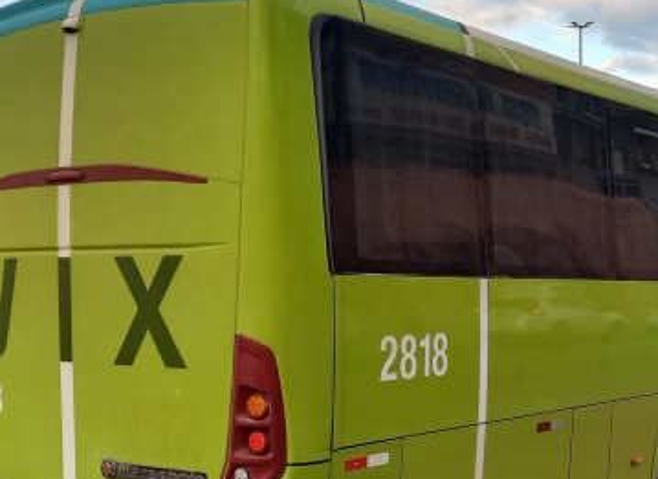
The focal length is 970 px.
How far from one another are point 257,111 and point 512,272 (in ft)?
5.70

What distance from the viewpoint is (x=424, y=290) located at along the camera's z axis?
14.7 feet

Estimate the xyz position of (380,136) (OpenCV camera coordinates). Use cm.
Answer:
(23, -46, 441)

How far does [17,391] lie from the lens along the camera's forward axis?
4797 millimetres

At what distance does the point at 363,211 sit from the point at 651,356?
111 inches

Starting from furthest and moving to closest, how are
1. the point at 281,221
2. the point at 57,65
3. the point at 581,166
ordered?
the point at 581,166 > the point at 57,65 > the point at 281,221

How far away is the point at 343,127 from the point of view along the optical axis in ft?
14.0

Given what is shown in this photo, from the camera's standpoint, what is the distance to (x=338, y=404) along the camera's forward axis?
4.04 meters

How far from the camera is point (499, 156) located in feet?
16.7

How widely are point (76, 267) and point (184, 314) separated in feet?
2.24

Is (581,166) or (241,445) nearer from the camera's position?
(241,445)

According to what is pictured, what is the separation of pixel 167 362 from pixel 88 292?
563 millimetres

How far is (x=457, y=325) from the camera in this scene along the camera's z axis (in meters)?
4.63

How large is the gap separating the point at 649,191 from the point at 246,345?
3.54 metres

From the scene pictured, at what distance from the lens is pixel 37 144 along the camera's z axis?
4766 millimetres

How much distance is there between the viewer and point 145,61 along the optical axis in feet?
14.4

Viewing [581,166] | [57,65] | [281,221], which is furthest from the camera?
[581,166]

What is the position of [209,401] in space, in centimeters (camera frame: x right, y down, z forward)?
(-49, 67, 405)

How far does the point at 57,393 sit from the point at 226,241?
1219 mm

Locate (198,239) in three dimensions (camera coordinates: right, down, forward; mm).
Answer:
(-538, 3, 4136)

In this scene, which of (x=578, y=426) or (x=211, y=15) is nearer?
(x=211, y=15)

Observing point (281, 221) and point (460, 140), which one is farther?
point (460, 140)

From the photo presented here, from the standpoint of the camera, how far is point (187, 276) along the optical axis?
4.16m
